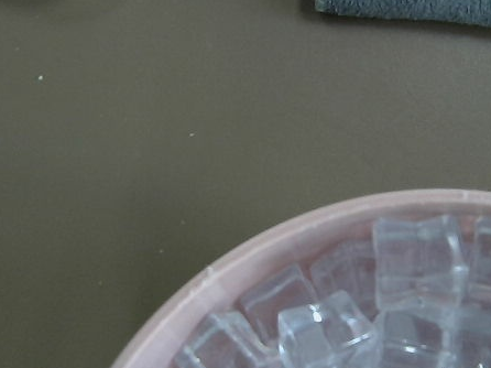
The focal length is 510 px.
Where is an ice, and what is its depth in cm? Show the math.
Pixel: (419, 253)
Edges: (377, 264), (462, 260)
Span in pixels = √((462 − 377)² + (264 − 260)²) = 85 px
True span ≈ 2.4 cm
Depth = focal length × true span / span in pixels = 510 × 2.4 / 85 = 14.4 cm
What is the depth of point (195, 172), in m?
0.232
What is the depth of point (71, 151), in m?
0.233
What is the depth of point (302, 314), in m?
0.160
